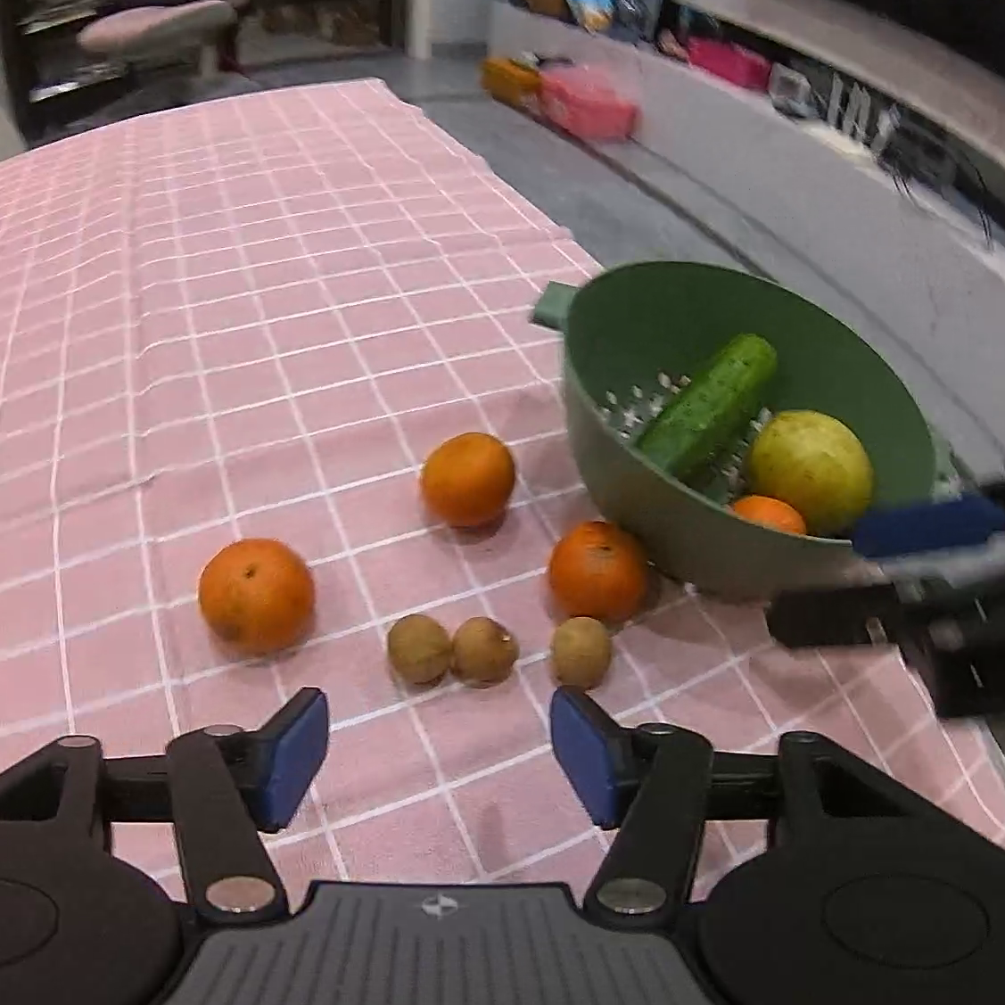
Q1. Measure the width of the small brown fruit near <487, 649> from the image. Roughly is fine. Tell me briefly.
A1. The small brown fruit near <487, 649> measures 26 millimeters across.

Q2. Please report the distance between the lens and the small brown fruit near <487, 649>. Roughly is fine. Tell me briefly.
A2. From the viewpoint of this photo, the small brown fruit near <487, 649> is 249 millimeters away.

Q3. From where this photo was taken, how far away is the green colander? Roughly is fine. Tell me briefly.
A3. The estimated depth of the green colander from the camera is 344 millimeters.

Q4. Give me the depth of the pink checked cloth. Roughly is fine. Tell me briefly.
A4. The distance from the camera to the pink checked cloth is 391 millimeters.

